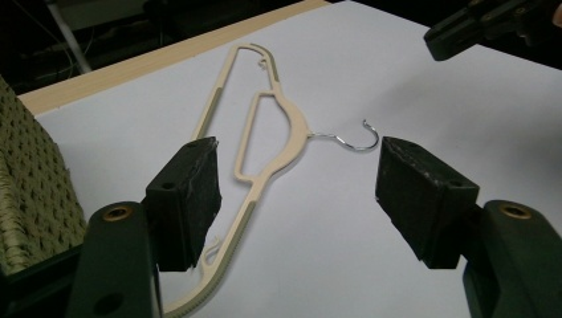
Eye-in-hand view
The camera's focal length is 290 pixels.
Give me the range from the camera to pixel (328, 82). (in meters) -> 0.409 meters from the camera.
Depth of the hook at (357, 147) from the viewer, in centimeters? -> I'd estimate 32.0 centimeters.
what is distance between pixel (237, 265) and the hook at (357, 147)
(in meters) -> It's about 0.180 meters.
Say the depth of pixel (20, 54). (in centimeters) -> Looks like 144.1 centimeters.
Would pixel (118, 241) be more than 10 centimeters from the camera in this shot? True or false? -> False.
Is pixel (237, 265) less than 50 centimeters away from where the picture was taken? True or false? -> True.
